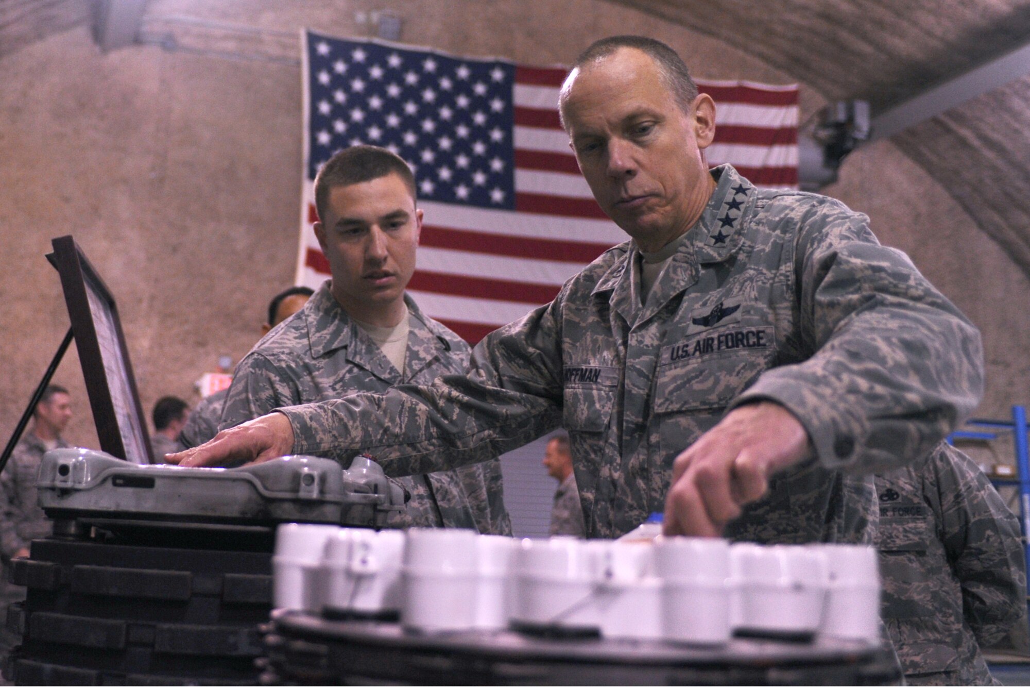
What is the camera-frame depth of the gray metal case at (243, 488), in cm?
98.6
